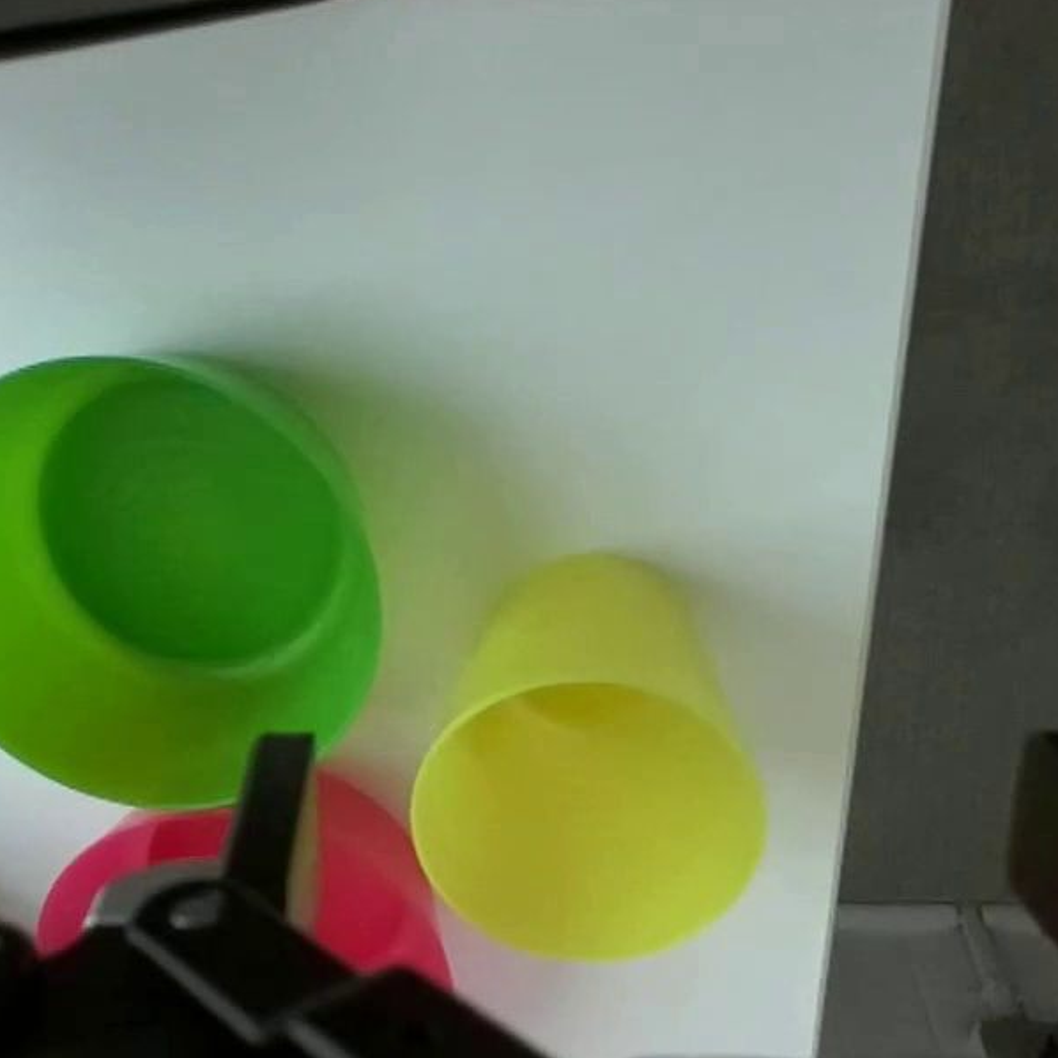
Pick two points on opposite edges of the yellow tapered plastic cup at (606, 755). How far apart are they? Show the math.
True span ~ 7.5 cm
Edges: (413, 834), (730, 706)
Apparent span = sqrt((730 - 413)**2 + (834 - 706)**2) = 342 px
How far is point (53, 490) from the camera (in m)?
0.350
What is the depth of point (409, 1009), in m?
0.094
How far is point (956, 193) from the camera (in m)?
1.002
